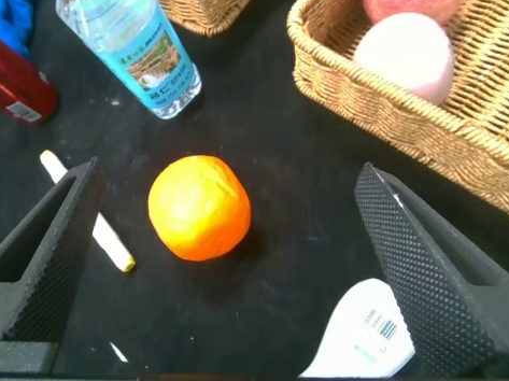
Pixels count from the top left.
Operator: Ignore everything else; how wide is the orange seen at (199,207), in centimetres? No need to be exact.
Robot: 7 cm
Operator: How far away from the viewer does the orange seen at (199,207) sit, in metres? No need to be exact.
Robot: 0.23 m
